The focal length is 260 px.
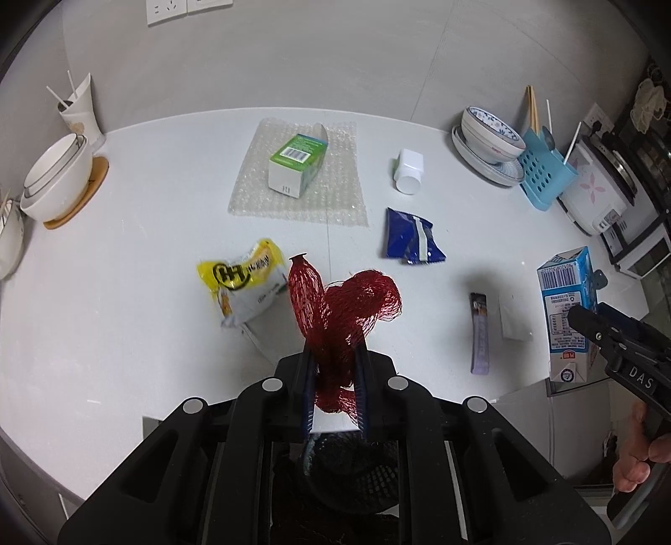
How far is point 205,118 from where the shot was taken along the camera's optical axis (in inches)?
15.92

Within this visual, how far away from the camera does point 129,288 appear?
0.23 meters

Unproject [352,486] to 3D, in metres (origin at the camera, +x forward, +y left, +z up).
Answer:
(0.524, -0.052, -0.569)

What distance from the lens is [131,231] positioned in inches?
10.58

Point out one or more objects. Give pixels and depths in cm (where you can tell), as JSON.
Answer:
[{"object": "red mesh bag", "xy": [344, 319]}, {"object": "green box", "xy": [298, 164], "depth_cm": 28.3}, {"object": "white bottle", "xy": [409, 170], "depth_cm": 33.6}, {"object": "table", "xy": [126, 336], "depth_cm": 21.0}, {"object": "purple stick wrapper", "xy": [480, 336], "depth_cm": 27.2}, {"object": "dark mesh bin", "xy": [352, 474]}]

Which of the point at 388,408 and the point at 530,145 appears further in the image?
the point at 530,145

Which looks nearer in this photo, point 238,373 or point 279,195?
point 238,373

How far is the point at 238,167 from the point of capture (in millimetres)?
343

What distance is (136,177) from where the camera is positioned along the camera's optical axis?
0.31 m

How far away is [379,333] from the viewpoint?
259 mm

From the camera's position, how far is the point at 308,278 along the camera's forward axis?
0.12m

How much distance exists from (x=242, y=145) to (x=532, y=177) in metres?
0.60

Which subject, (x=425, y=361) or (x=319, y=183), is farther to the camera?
(x=319, y=183)

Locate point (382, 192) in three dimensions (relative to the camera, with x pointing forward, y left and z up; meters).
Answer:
(0.356, -0.071, 0.119)

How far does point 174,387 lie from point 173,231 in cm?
18.8

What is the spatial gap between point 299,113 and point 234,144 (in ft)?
0.52

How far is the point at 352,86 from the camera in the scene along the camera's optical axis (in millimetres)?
409

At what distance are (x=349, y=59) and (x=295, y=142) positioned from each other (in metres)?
0.24
